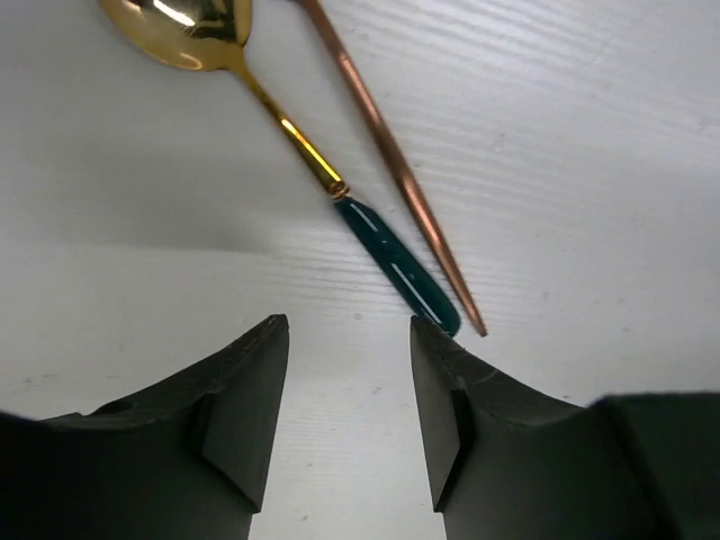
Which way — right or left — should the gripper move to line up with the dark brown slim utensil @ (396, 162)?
Right
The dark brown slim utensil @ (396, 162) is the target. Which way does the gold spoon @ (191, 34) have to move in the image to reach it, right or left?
Right
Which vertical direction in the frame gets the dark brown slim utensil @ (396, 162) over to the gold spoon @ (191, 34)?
Up
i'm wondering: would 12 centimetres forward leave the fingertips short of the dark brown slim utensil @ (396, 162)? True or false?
False
